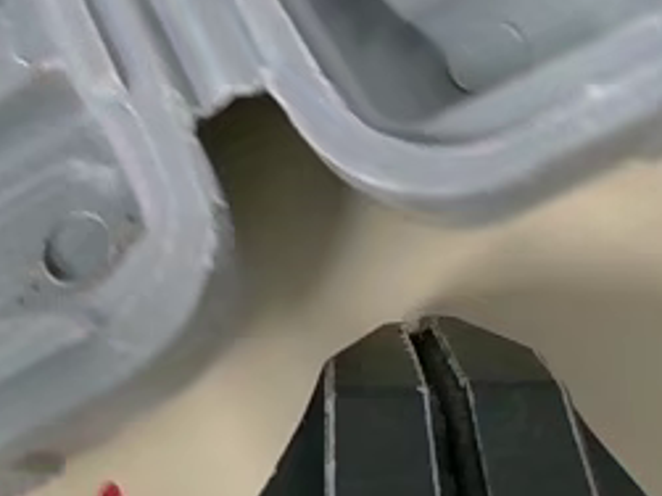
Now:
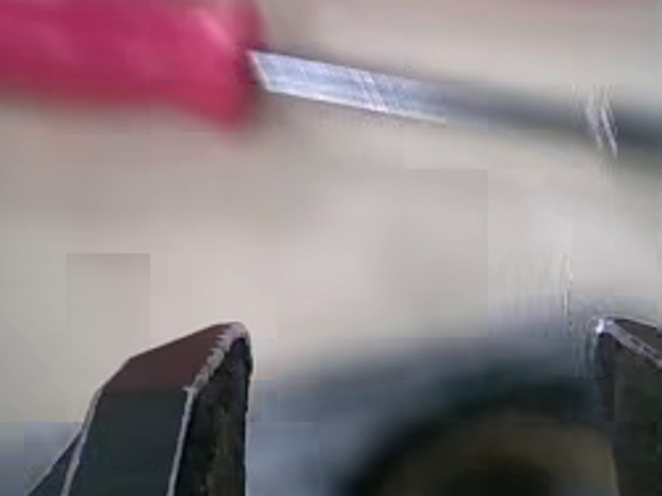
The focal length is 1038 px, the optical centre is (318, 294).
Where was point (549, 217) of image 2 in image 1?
out of view
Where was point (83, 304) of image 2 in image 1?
out of view
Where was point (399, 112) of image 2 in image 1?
out of view
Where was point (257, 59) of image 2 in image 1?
out of view
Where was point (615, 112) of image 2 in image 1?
out of view
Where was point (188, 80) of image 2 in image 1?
out of view
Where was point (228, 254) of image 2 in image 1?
out of view
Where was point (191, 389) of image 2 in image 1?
on the gripper
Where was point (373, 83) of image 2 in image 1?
out of view
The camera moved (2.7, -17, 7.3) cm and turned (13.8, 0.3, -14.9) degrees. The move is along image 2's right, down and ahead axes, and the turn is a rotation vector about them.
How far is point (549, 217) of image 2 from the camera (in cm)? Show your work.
Same point in image 1: out of view, so can't triangulate
Depth: about 15.0 cm
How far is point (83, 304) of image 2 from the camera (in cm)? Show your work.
Same point in image 1: out of view, so can't triangulate
Depth: about 15.2 cm
